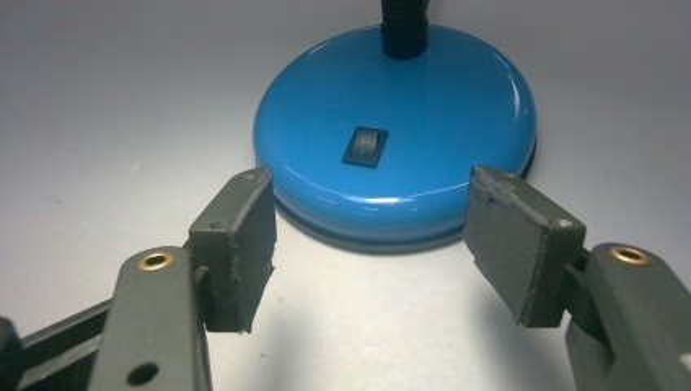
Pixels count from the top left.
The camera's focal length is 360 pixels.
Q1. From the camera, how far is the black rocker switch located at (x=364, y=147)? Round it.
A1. 15 cm

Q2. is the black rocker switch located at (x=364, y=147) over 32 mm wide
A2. No

